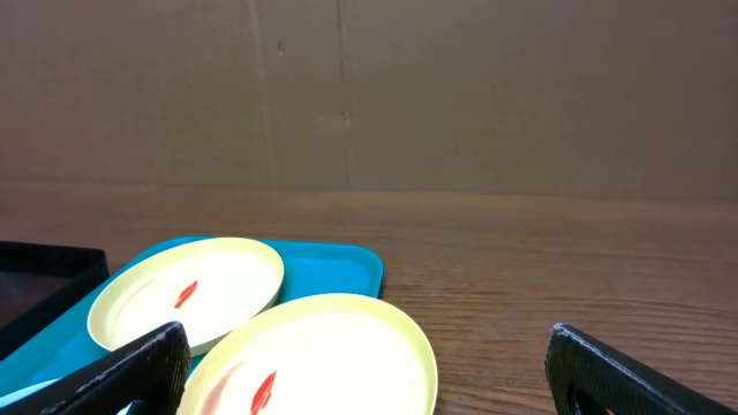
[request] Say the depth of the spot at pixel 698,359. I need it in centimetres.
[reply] 29.6
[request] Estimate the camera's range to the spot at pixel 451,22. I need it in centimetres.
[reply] 51.8
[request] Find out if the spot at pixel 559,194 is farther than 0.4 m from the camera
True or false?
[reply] true
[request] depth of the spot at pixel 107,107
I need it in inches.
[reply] 27.2
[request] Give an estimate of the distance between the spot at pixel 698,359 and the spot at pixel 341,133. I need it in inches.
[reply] 19.9
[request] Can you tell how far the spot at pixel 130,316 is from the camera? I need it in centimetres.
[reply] 37.3
